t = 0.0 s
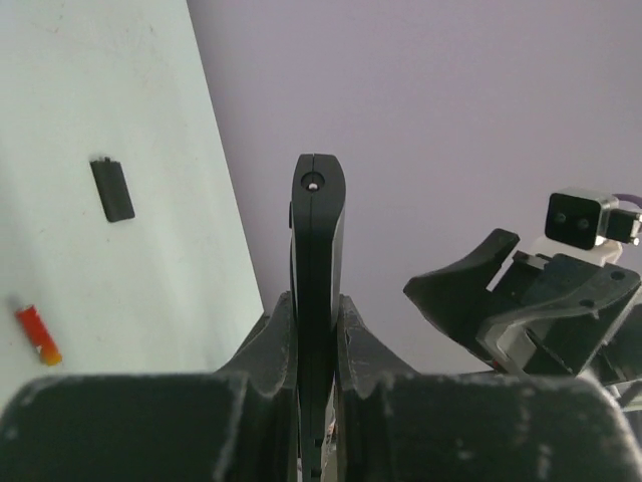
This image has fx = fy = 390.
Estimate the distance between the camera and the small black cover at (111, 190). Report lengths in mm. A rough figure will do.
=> 362 mm
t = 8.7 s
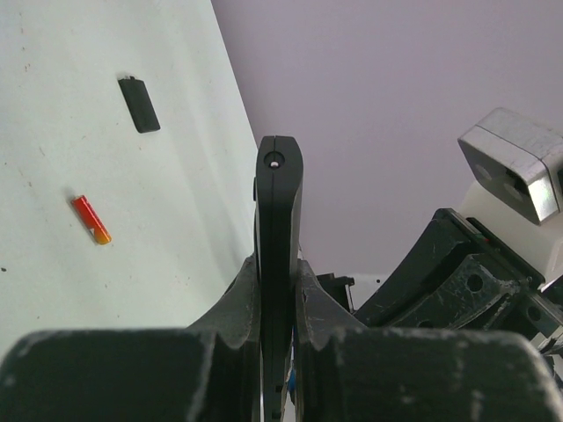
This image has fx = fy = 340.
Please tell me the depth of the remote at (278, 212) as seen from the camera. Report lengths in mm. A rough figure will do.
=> 91 mm
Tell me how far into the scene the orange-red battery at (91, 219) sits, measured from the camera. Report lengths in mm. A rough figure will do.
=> 274 mm
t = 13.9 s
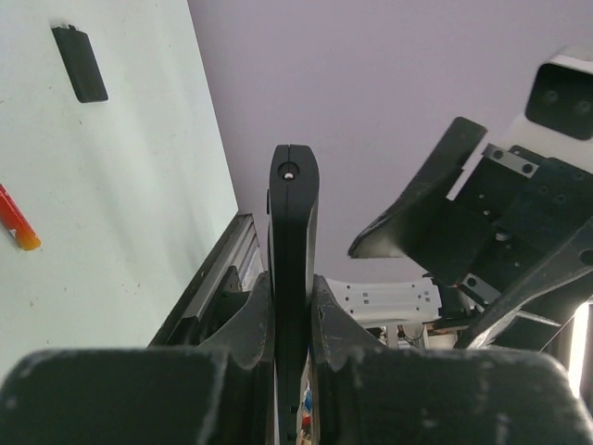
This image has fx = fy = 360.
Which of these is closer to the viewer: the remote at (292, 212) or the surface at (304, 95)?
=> The remote at (292, 212)
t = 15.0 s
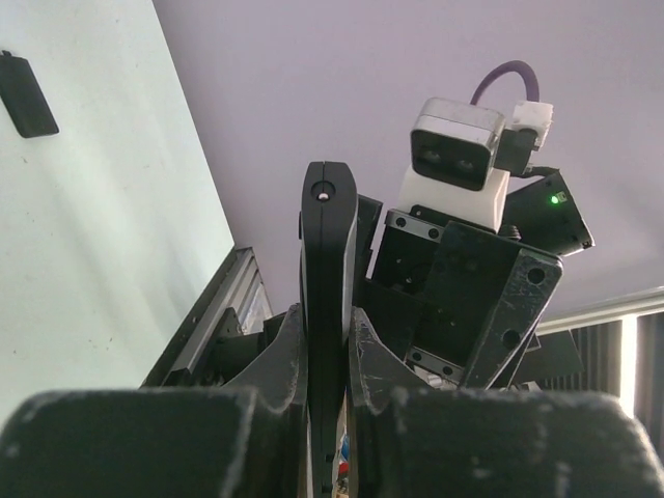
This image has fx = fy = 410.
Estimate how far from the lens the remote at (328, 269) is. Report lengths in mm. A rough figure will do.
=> 94 mm
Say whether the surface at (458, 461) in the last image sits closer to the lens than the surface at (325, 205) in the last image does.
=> Yes
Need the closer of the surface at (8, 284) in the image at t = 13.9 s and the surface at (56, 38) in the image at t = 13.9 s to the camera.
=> The surface at (8, 284) in the image at t = 13.9 s
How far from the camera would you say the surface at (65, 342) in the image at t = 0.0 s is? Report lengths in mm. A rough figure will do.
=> 283 mm
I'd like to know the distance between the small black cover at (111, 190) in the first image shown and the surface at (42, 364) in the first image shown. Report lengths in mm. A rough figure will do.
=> 165 mm
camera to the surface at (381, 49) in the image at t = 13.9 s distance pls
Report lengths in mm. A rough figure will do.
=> 660 mm
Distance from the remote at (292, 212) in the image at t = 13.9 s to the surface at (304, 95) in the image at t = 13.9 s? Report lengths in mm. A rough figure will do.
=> 660 mm
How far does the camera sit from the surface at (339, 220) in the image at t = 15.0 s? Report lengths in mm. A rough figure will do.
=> 94 mm
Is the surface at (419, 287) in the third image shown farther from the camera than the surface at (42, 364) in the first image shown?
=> Yes
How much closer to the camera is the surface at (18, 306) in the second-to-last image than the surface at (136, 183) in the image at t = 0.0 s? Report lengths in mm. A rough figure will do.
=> 195 mm
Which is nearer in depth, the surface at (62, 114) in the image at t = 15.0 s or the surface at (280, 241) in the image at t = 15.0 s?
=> The surface at (62, 114) in the image at t = 15.0 s
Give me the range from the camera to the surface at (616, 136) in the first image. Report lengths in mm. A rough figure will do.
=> 690 mm
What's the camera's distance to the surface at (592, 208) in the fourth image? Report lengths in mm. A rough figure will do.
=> 751 mm
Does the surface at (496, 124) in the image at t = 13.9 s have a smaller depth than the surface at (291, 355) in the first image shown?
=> No
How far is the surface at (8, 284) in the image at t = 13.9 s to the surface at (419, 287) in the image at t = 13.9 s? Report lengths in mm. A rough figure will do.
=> 491 mm
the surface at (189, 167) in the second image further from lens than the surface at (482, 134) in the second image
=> Yes
